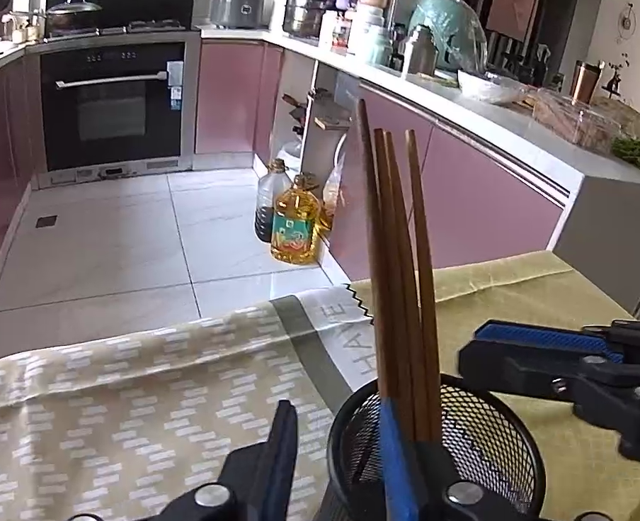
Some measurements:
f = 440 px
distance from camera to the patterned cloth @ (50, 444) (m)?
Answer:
0.207
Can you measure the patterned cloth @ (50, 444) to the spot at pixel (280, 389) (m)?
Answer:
0.157
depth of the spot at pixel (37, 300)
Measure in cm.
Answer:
132.7
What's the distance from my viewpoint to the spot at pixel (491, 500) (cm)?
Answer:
7.0
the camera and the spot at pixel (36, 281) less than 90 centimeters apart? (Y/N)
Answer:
N
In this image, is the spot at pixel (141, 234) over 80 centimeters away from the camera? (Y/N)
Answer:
Y
